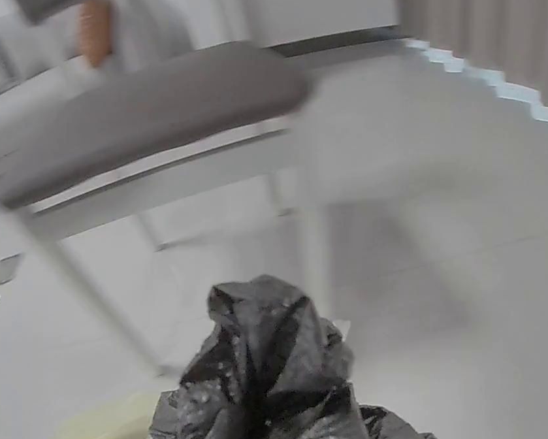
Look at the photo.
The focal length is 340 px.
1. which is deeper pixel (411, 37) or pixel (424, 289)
Pixel (411, 37)
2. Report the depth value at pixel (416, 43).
1940 millimetres
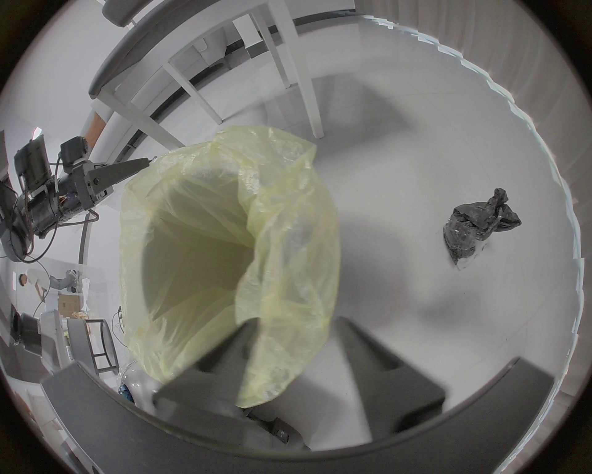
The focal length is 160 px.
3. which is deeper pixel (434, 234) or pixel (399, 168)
Pixel (399, 168)
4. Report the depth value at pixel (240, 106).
570 millimetres
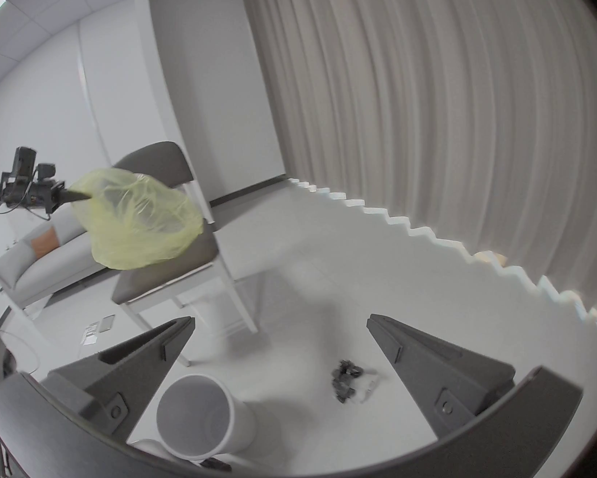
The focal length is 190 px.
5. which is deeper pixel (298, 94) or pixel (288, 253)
Pixel (298, 94)
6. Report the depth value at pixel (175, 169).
629 millimetres
